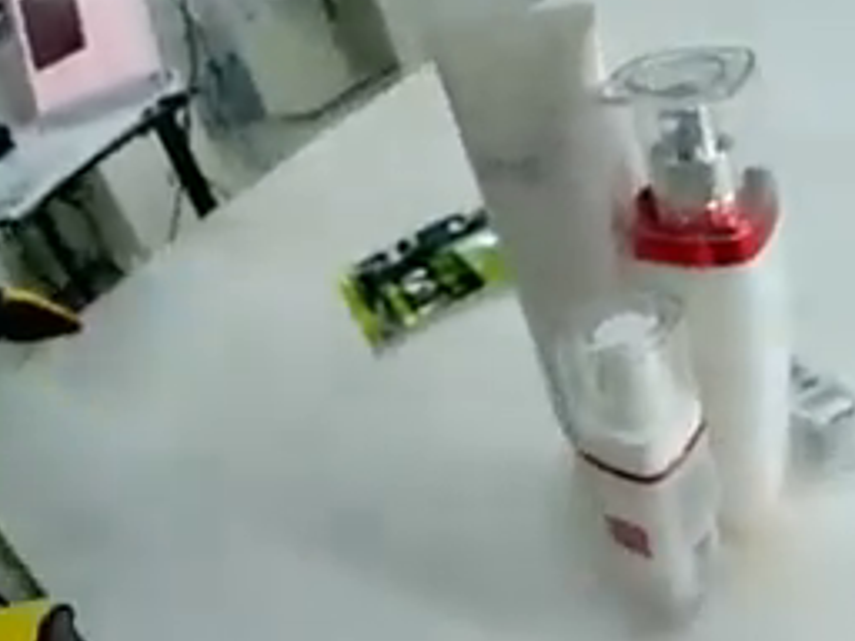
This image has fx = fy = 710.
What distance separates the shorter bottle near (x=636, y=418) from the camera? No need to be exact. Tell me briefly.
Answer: In camera coordinates, the shorter bottle near (x=636, y=418) has a depth of 7 in.
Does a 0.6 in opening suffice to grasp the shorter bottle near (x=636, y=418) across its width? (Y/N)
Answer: N
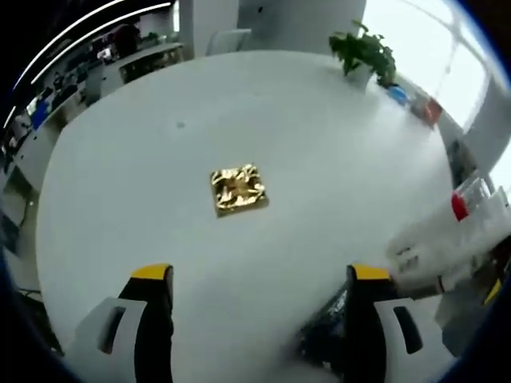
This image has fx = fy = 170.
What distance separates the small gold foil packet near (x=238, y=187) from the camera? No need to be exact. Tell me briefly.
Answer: In camera coordinates, the small gold foil packet near (x=238, y=187) has a depth of 9 in.
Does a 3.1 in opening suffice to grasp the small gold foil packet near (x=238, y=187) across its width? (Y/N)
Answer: Y
